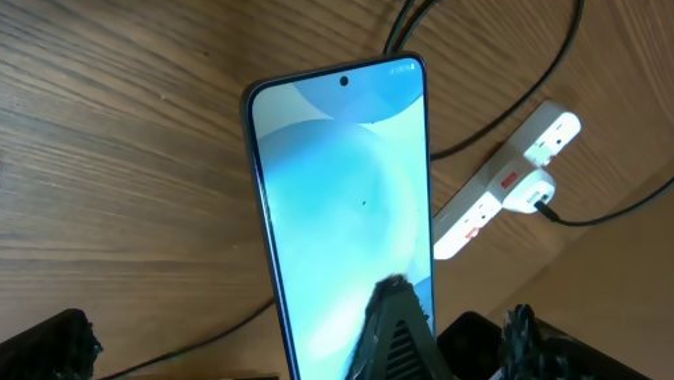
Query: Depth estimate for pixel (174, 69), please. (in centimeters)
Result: 24.6 cm
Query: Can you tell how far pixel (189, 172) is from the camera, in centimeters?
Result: 30.0 cm
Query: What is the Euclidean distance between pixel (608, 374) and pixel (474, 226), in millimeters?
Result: 443 mm
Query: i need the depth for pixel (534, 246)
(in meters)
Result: 0.711 m
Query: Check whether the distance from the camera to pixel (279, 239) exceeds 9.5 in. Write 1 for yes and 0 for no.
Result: 0
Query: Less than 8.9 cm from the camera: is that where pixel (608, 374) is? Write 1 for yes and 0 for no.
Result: 1
